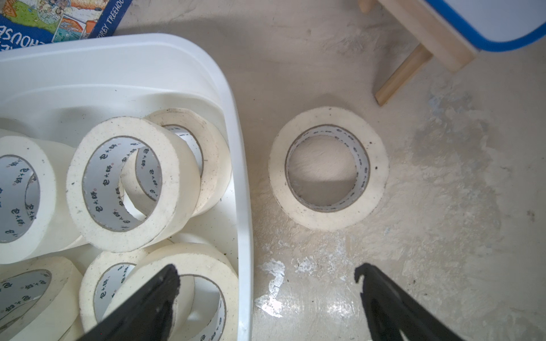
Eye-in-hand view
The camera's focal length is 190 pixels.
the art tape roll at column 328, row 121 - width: 114 millimetres
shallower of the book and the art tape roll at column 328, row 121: The art tape roll
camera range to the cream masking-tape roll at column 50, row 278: 214 millimetres
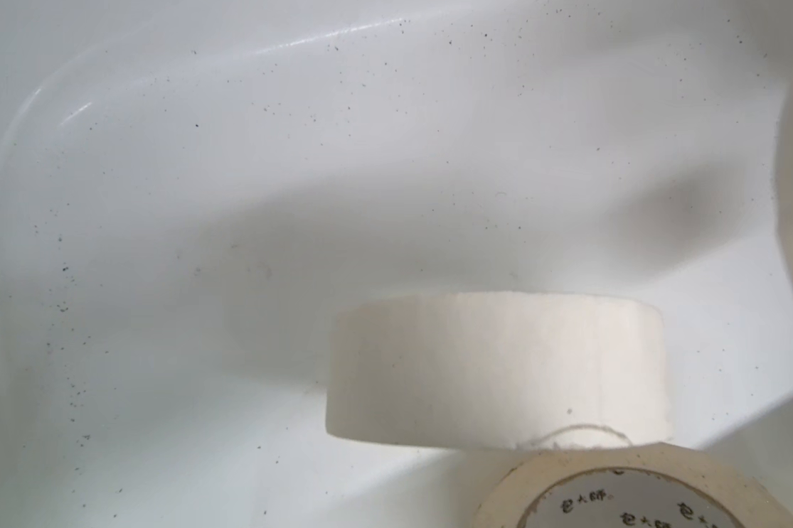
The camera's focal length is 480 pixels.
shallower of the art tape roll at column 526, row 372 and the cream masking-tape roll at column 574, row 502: The art tape roll
